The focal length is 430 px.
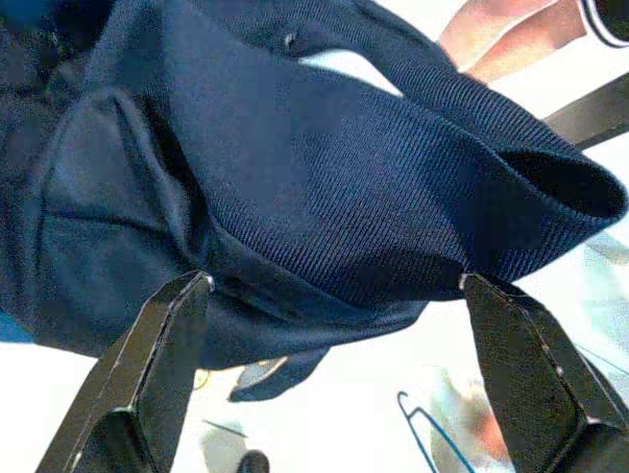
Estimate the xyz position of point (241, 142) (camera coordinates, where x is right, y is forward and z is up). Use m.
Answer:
(-0.022, 0.125, 0.028)

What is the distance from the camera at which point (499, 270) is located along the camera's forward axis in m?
0.110

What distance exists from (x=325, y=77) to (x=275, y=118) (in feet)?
0.062

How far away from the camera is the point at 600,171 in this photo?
10.0 centimetres

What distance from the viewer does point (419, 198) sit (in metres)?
0.115

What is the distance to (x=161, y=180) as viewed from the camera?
0.135m

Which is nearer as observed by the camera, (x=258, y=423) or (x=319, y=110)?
(x=319, y=110)

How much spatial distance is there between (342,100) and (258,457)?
2.456 ft

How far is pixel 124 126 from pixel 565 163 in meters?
0.134

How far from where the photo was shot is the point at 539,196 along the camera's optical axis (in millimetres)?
97

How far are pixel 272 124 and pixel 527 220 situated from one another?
7.3cm

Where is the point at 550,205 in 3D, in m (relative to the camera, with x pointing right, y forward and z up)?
(0.053, 0.096, 0.007)

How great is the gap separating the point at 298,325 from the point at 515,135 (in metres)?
0.084

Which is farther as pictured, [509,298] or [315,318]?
[315,318]

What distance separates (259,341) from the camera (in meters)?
0.139

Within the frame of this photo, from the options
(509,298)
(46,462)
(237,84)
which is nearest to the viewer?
(46,462)

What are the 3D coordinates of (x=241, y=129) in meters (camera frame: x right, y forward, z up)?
(-0.022, 0.126, 0.032)

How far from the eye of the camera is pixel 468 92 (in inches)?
4.85

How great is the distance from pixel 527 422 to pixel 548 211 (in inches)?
1.81

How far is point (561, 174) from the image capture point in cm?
10.8

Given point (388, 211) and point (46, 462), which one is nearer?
point (46, 462)

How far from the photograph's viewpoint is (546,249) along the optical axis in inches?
4.01

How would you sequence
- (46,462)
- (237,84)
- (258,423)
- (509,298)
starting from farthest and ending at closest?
(258,423) > (237,84) > (509,298) > (46,462)
